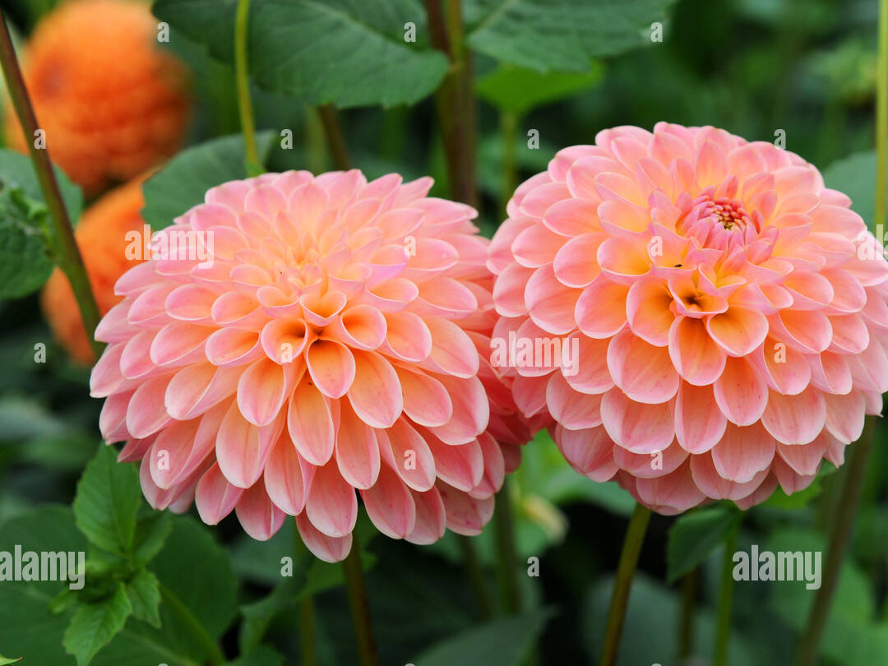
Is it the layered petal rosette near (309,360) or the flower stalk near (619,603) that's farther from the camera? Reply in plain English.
Comparing the layered petal rosette near (309,360) with the flower stalk near (619,603), the object at greater depth is the flower stalk.

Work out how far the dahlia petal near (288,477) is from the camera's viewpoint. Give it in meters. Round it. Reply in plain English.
The distance from the camera to the dahlia petal near (288,477) comes out to 0.33 m.

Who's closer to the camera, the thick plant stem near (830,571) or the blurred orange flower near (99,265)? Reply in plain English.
In the depth comparison of the thick plant stem near (830,571) and the blurred orange flower near (99,265), the closer one is the thick plant stem.

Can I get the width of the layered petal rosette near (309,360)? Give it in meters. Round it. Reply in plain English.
The physical width of the layered petal rosette near (309,360) comes out to 0.09 m.

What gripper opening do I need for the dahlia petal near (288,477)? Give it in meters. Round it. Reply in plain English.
The true width of the dahlia petal near (288,477) is 0.01 m.

